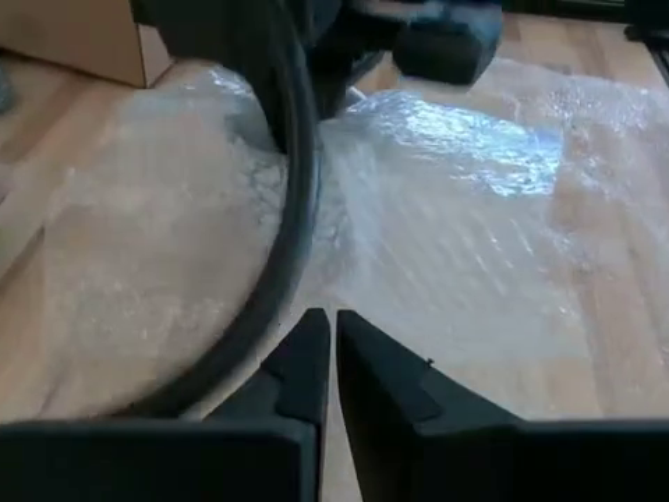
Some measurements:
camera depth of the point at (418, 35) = 195 mm
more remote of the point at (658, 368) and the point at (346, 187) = the point at (346, 187)
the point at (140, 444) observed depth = 33 mm
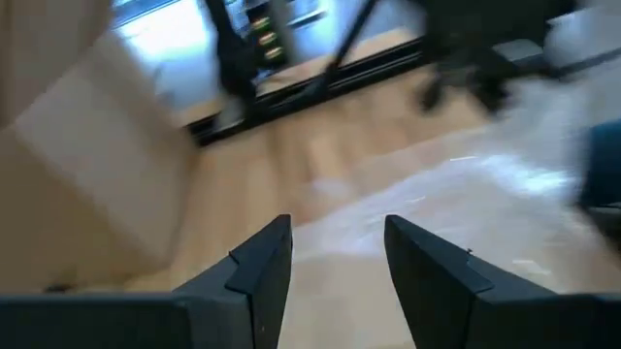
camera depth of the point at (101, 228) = 379 mm
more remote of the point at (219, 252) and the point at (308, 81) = the point at (308, 81)
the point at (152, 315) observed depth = 34 mm
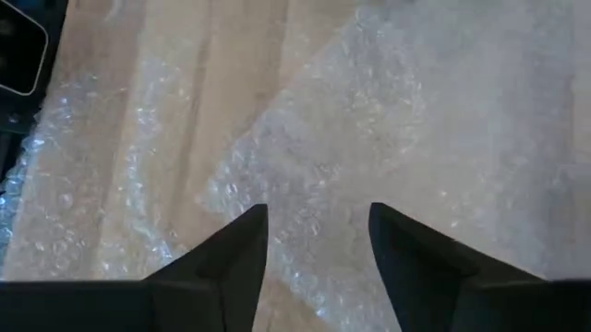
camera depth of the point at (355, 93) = 169 mm
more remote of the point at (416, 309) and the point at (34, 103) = the point at (34, 103)
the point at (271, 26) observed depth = 177 mm
